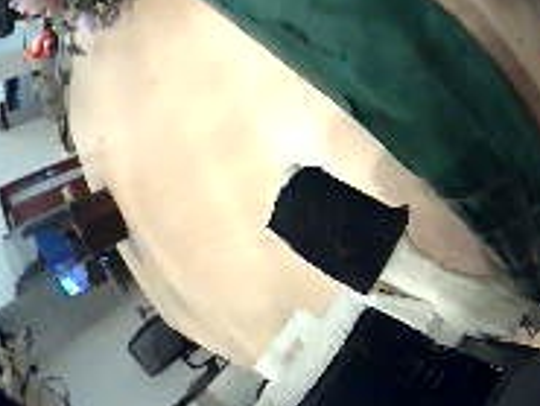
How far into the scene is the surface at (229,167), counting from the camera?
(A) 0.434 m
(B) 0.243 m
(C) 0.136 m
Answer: C
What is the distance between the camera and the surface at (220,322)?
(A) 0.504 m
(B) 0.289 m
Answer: B
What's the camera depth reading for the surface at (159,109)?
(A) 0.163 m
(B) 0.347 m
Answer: A
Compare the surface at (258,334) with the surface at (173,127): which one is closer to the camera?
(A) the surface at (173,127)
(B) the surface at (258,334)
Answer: A
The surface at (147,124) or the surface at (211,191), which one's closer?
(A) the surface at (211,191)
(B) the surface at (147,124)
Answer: A
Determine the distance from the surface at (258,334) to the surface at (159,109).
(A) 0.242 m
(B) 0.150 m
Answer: A
